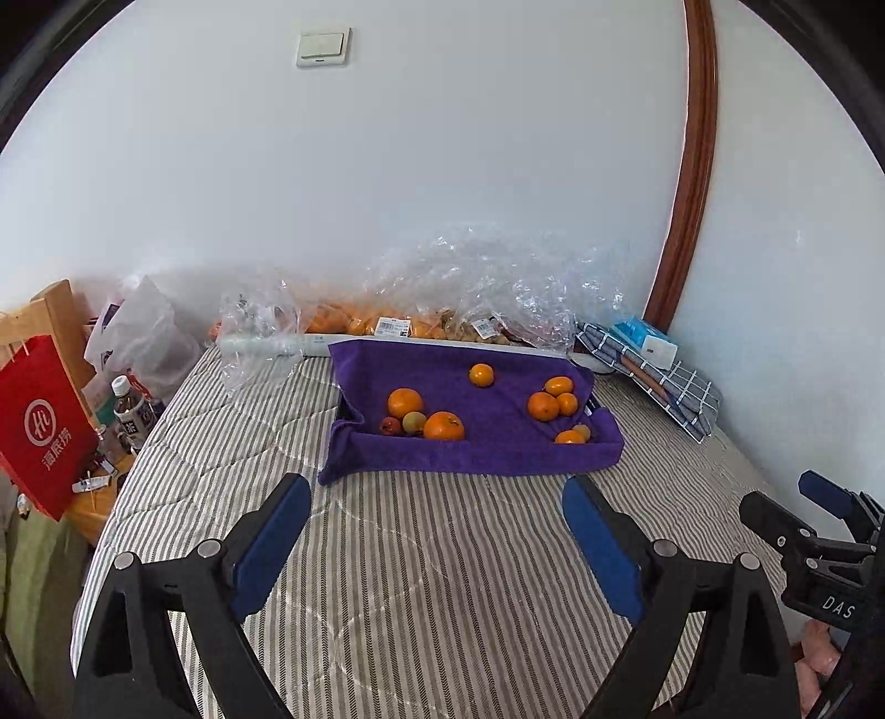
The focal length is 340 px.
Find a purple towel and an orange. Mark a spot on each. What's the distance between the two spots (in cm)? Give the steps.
Purple towel: at (505, 425), depth ≈ 40.7 cm
Orange: at (443, 425), depth ≈ 34.4 cm
Gap in the image plane ≈ 7.7 cm
Depth gap = 40.7 - 34.4 = 6.3 cm
Total distance = sqrt(gap in the image plane^2 + depth gap^2) = sqrt(7.7^2 + 6.3^2) = 9.9 cm
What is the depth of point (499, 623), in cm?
20.7
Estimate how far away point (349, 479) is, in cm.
31.5
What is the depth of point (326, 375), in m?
0.461
